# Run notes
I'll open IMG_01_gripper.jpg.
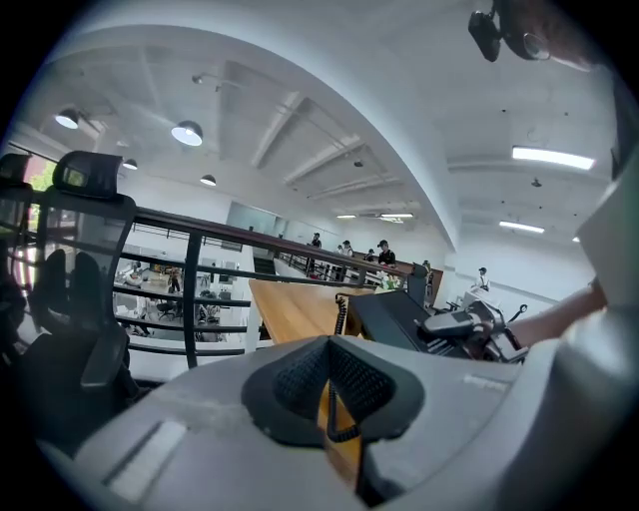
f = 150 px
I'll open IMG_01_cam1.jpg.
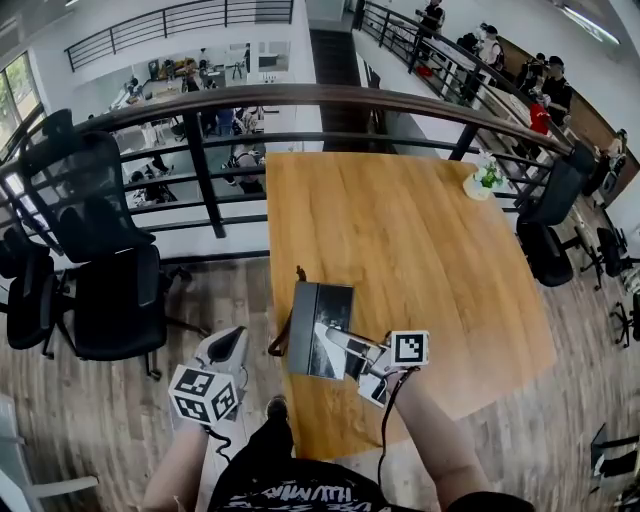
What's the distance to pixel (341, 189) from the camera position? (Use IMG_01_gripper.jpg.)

15.9 feet

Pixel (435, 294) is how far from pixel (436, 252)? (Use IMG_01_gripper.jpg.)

5.0 feet

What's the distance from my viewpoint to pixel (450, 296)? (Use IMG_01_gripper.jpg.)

13.5 feet

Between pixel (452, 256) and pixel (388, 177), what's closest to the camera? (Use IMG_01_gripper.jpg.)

pixel (388, 177)

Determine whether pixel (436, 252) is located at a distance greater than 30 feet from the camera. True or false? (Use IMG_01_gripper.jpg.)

false

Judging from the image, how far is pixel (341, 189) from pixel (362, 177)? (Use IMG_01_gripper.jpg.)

3.1 feet

